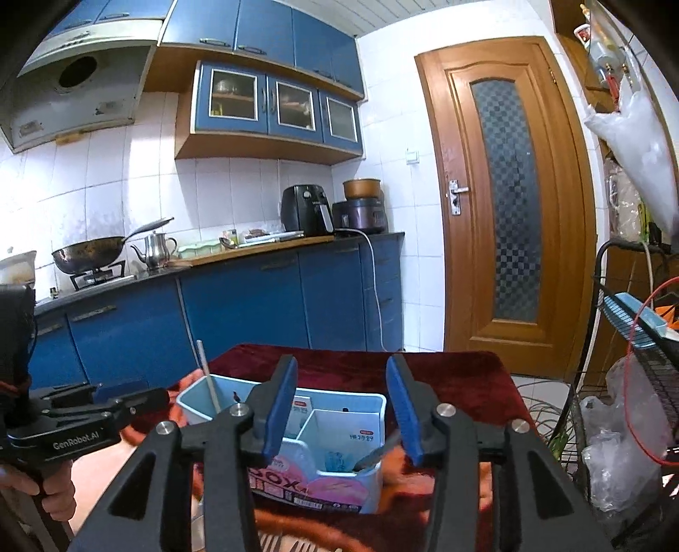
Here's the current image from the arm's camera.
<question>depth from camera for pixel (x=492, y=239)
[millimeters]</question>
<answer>1100</answer>
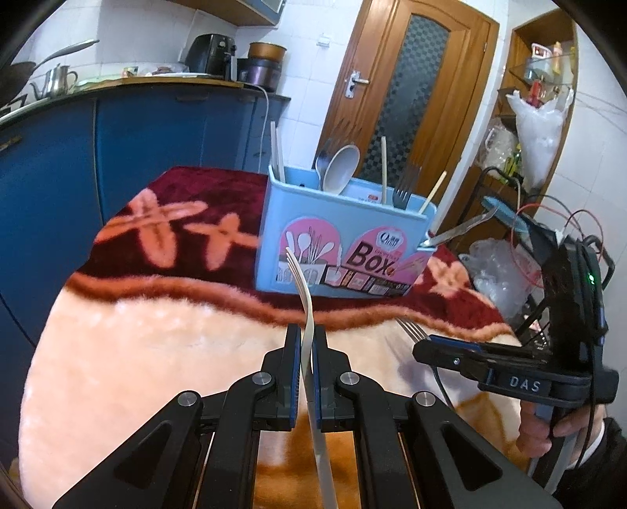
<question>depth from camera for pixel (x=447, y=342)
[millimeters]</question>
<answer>162</answer>
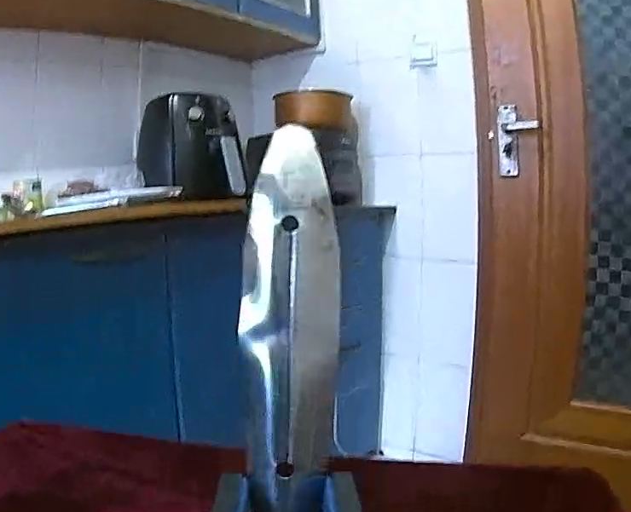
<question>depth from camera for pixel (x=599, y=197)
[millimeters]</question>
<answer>1108</answer>
